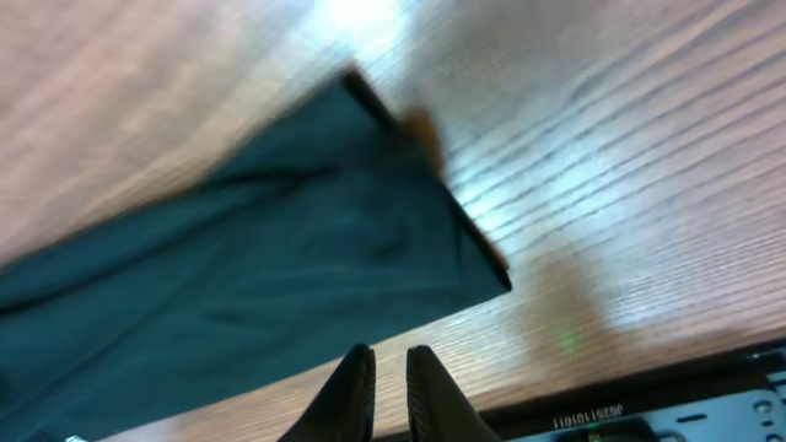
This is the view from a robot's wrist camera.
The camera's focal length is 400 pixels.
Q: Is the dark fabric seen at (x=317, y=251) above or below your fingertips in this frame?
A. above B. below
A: A
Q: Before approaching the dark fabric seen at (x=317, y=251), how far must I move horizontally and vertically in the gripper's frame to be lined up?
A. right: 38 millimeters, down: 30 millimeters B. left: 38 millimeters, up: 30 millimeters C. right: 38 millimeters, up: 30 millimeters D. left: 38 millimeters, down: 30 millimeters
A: D
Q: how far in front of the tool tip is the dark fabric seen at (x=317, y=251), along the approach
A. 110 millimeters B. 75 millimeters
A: A
